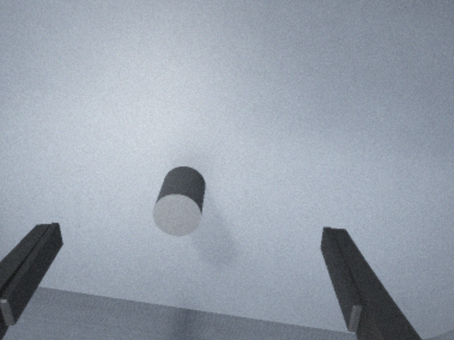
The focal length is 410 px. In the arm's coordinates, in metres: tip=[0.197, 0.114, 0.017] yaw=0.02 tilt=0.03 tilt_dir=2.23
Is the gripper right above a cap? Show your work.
Cap: pixel (180, 201)
Spot straight below the gripper: (204, 160)
Gap right in the image ~ -0.007 m
Gap up in the image ~ -0.006 m
Image right, in the arm's axes = (cos(yaw), sin(yaw)) = (cos(0.02), sin(0.02)) = (1.000, 0.020)
Image up, in the arm's axes = (-sin(yaw), cos(yaw)) = (-0.020, 1.000)
Move = gap right * image right + gap up * image up = -0.007 * (1.000, 0.020) + (-0.006) * (-0.020, 1.000) = (-0.007, -0.006) m
Target = tip + move = (0.197, 0.114) + (-0.007, -0.006) = (0.190, 0.108) m
Distance to move = sqrt((-0.007)**2 + (-0.006)**2) = 0.009 m
Lined up (within 0.02 m)? 0.009 < 0.02, so yes
